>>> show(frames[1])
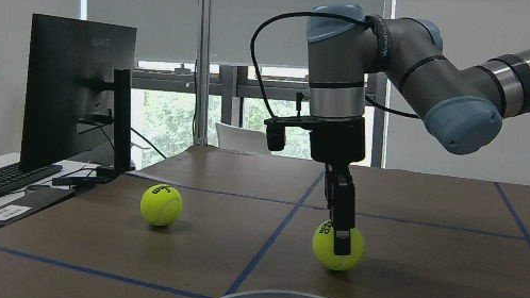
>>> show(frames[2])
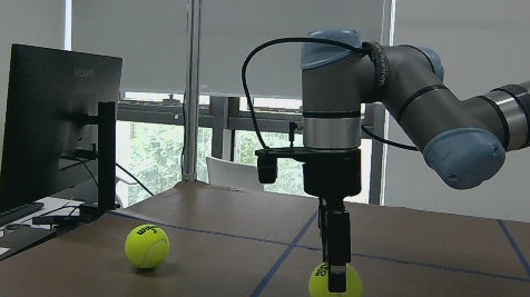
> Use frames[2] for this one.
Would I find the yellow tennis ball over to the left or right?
Left
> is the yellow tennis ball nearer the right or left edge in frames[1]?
Left
